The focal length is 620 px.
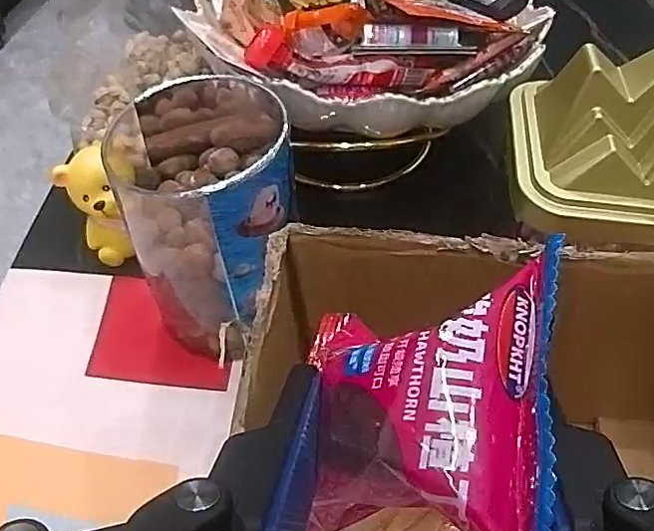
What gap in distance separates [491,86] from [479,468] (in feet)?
1.031

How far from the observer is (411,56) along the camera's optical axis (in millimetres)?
390

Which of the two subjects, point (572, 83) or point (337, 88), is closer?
point (572, 83)

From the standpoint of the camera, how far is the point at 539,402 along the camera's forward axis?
0.289 ft

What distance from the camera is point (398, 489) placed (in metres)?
0.094

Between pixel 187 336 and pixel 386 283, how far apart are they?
6.54 inches

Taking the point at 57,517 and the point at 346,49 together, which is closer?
the point at 57,517

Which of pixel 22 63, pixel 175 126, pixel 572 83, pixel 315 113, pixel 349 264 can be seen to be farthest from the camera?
pixel 22 63

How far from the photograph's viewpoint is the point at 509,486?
0.085 m

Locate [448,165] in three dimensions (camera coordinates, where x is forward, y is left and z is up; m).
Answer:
(0.475, -0.095, 0.079)

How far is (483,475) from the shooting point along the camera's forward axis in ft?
0.284

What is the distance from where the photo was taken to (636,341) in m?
0.248

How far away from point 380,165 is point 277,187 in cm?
19.4

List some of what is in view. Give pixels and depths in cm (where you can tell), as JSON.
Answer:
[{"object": "yellow bear toy", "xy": [100, 201]}, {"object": "pink hawthorn snack packet", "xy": [474, 376], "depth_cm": 9.5}]

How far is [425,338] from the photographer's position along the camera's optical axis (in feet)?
0.338

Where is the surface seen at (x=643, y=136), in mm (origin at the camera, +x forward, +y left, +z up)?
(289, -167, 68)

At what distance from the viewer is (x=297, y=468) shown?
0.093 m

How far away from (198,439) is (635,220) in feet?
0.879
